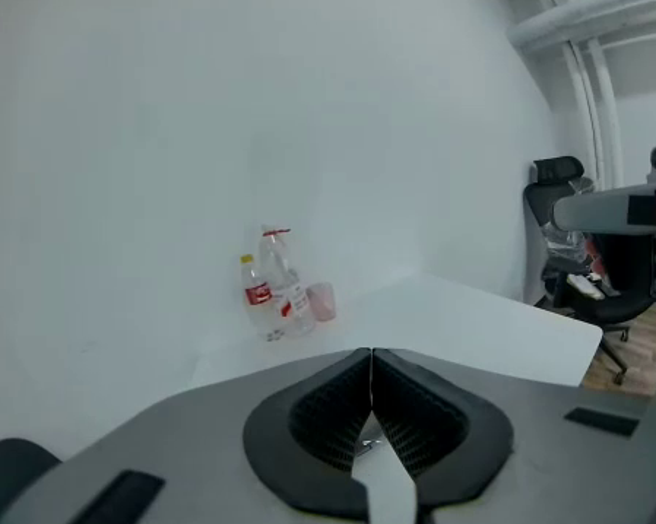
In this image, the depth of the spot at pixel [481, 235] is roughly 0.871 m.
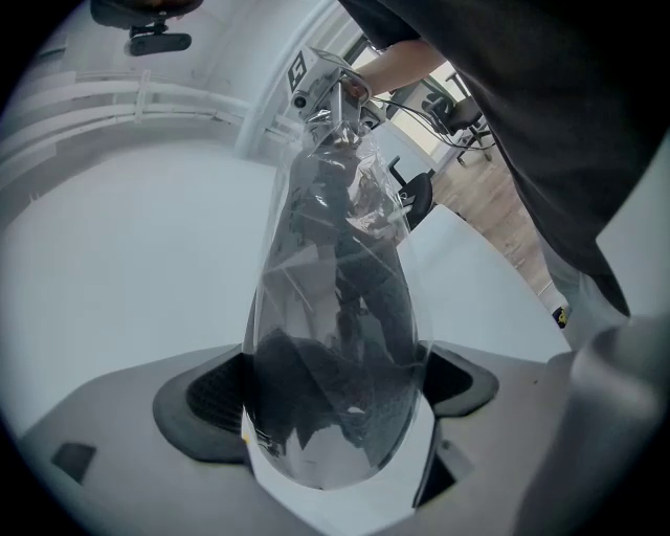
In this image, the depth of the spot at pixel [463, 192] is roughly 1.266 m.
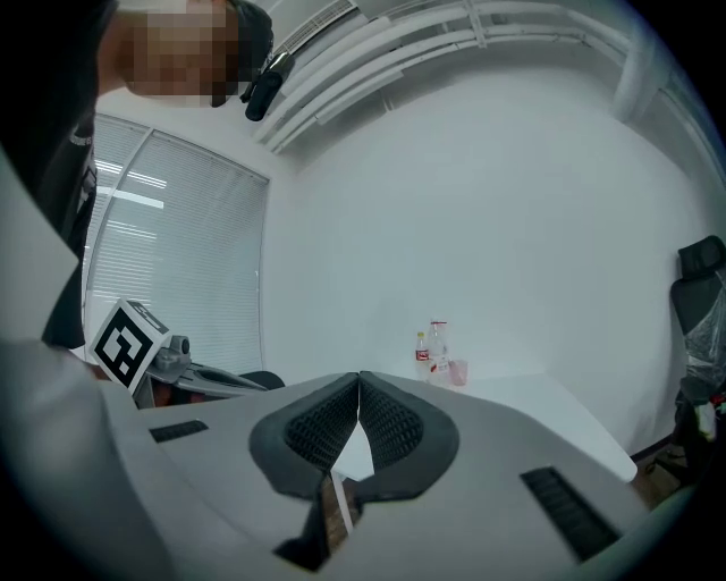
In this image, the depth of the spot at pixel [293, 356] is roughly 1.171 m.
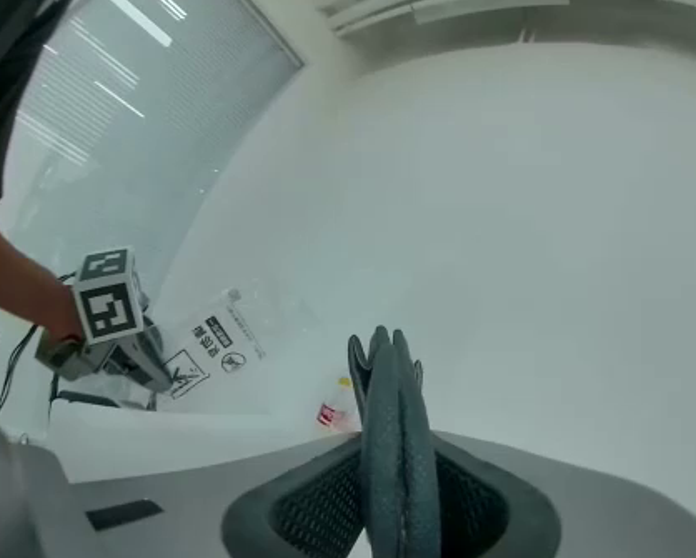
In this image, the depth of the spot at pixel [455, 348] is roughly 0.494 m.
